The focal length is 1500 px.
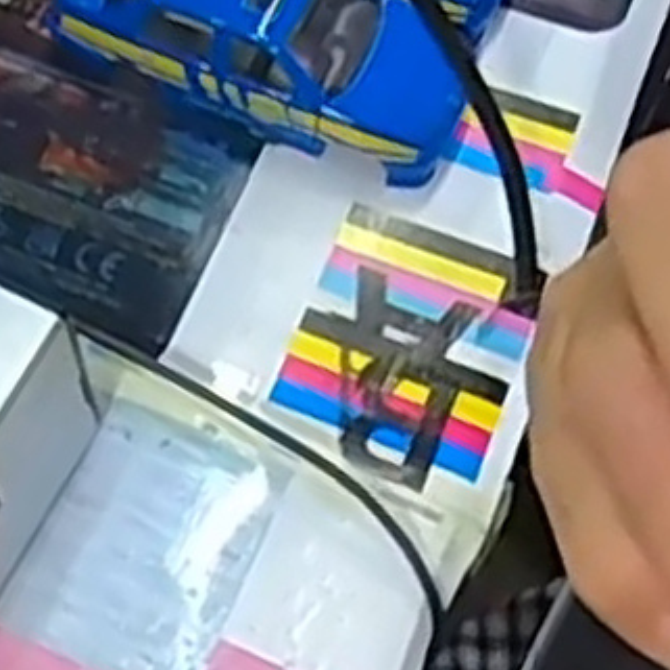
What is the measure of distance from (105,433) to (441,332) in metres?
0.100

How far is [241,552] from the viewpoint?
1.342 feet

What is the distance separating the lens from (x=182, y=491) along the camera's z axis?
1.362 feet

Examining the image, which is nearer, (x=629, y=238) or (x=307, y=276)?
(x=629, y=238)

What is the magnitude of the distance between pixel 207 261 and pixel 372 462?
76 millimetres

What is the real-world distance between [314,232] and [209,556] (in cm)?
10.0

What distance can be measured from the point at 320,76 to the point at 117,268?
0.082 meters

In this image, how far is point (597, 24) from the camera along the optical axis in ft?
1.560

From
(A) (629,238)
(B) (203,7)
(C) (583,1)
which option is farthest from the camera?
(C) (583,1)

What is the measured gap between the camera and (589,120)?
466mm

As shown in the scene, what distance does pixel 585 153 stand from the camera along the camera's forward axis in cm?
46.1

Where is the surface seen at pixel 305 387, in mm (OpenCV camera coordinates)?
(-8, 15, 427)

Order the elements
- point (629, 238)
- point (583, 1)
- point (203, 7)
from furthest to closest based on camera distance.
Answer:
point (583, 1) > point (203, 7) > point (629, 238)

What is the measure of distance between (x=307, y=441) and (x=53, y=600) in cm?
8.0

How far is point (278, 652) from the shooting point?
0.399m

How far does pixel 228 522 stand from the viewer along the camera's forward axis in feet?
1.351

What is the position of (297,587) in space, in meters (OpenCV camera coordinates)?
(-0.010, 0.066, 0.406)

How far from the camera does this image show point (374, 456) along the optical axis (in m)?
0.421

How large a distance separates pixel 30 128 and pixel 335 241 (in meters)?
0.102

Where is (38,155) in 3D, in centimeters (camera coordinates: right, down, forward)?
(-9.1, -5.5, 45.3)

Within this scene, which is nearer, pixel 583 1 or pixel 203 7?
pixel 203 7

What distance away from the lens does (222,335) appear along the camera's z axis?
0.432 meters
